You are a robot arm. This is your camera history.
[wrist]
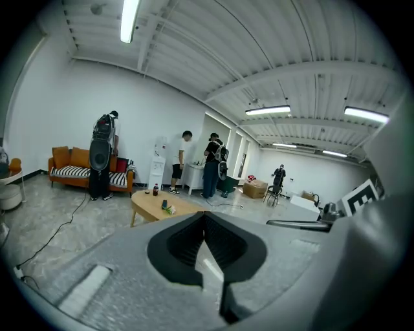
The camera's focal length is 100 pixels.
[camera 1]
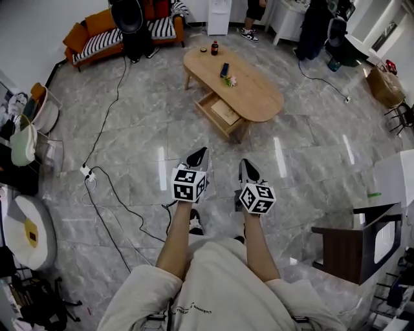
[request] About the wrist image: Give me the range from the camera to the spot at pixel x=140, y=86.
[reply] around 1.71 meters
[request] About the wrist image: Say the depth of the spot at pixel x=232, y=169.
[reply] around 4.77 meters
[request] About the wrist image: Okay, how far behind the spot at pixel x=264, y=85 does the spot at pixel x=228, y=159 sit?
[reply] around 2.58 meters
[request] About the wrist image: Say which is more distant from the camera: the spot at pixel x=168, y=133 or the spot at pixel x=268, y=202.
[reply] the spot at pixel x=268, y=202
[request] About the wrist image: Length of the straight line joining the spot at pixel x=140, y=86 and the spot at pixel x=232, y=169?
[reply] around 4.75 meters
